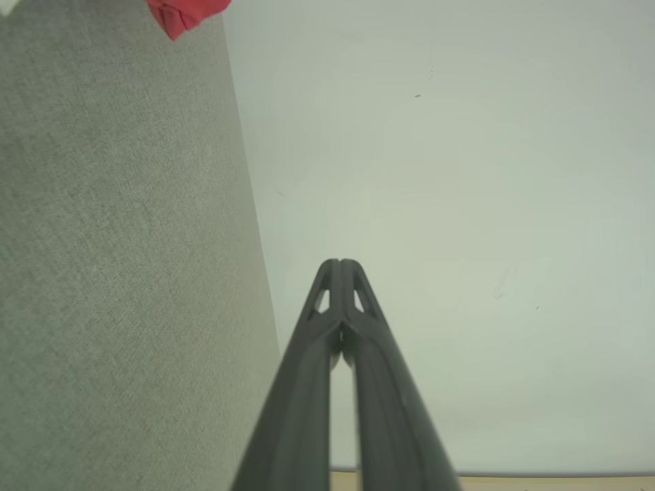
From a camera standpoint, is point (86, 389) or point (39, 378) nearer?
point (39, 378)

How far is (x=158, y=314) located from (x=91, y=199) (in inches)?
3.47

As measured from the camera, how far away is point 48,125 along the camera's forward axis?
0.446 ft

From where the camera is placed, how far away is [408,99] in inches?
20.54

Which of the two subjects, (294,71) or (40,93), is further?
(294,71)

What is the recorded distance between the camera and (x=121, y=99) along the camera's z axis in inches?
7.06

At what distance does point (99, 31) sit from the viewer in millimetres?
162

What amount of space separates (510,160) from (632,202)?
22.1cm

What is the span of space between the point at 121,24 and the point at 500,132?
20.17 inches

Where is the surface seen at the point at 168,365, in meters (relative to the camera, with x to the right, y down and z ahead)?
(-0.113, 0.085, 0.226)

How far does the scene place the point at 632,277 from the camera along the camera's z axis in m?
0.580

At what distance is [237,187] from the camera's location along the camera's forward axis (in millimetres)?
385

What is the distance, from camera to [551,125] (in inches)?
19.55

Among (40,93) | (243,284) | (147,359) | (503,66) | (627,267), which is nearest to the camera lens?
(40,93)

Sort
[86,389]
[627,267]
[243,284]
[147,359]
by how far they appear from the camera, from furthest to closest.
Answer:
[627,267]
[243,284]
[147,359]
[86,389]

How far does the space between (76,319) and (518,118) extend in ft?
1.922

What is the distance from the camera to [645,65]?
0.445 metres

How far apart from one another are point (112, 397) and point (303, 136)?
50.5cm

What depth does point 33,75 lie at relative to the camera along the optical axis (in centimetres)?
12.9

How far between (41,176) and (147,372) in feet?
0.429

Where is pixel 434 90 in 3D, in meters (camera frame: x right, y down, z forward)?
(0.165, -0.240, 0.509)

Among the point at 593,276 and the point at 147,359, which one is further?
the point at 593,276

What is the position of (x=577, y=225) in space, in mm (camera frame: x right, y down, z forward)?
(431, -35, 553)
